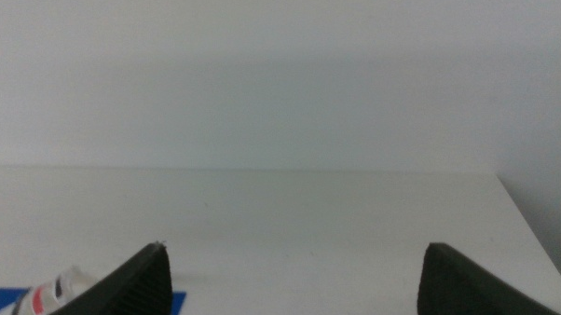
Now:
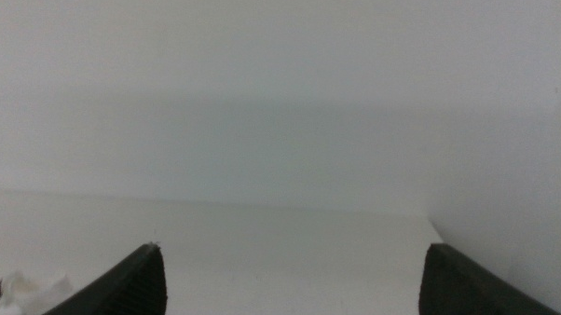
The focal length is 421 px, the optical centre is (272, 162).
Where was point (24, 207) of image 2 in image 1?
[77, 193]
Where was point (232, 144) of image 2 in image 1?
[275, 113]
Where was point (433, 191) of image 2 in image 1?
[501, 146]
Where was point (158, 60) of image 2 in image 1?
[189, 30]
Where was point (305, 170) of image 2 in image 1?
[355, 133]
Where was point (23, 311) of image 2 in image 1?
hidden
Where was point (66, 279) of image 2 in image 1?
hidden
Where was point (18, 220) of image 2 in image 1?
[72, 208]
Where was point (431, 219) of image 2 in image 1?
[499, 176]
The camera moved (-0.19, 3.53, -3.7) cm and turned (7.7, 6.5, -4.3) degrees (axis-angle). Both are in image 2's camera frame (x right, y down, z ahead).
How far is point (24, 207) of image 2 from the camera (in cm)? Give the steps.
Same point in image 1: (77, 193)
Lens distortion: small
With the camera's turn undone = (77, 193) rotated by (-7.7, -6.5, 4.3) degrees = (7, 237)
Shift in y = 237 - 207 = 30 px
Pixels from centre = 237 - 162 = 75 px
Depth = (focal length * move down - pixels from centre * move ahead) / shift = (421 * 3.53 - 75 * (-3.7)) / 30 = (1486.13 - (-277.5)) / 30 = 1763.63 / 30 = 58.8 cm
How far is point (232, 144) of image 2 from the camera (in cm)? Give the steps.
Same point in image 1: (275, 113)
Lens distortion: small
With the camera's turn undone = (275, 113) rotated by (-7.7, -6.5, 4.3) degrees = (229, 168)
Shift in y = 168 - 144 = 24 px
Pixels from centre = 168 - 162 = 6 px
Depth = (focal length * move down - pixels from centre * move ahead) / shift = (421 * 3.53 - 6 * (-3.7)) / 24 = (1486.13 - (-22.2)) / 24 = 1508.33 / 24 = 62.8 cm
